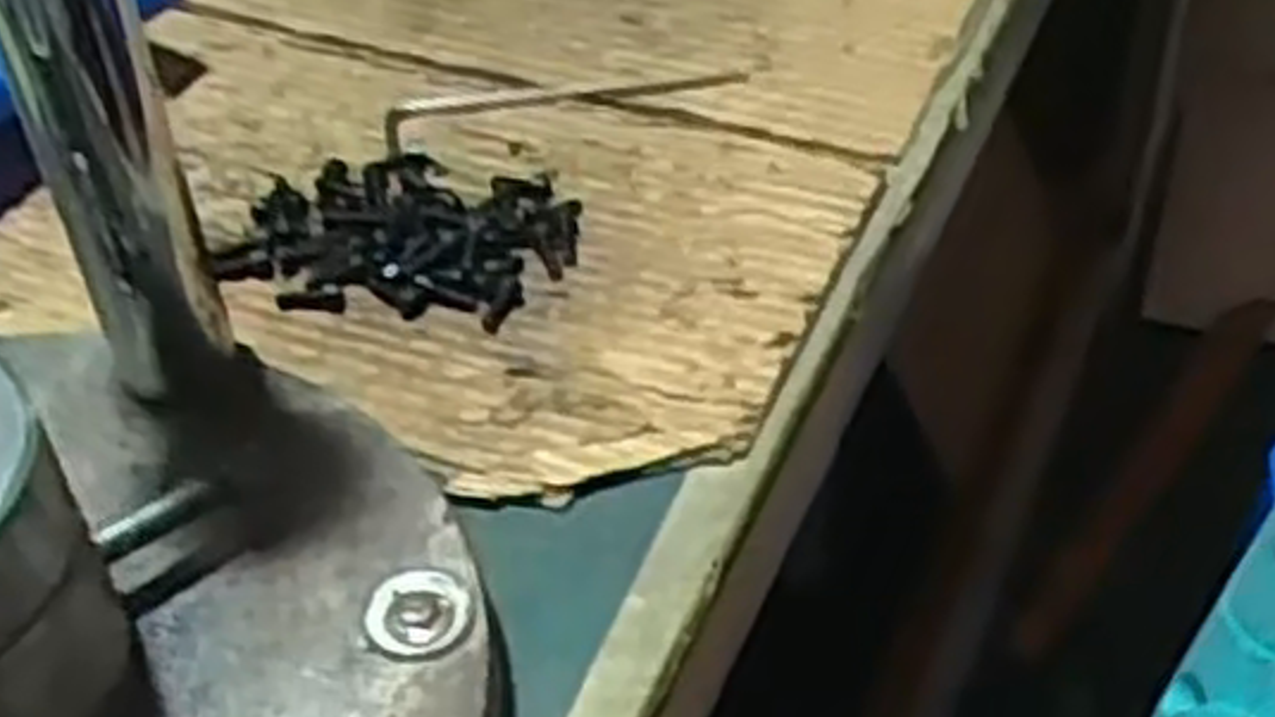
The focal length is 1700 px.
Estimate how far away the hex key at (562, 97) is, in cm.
47.0
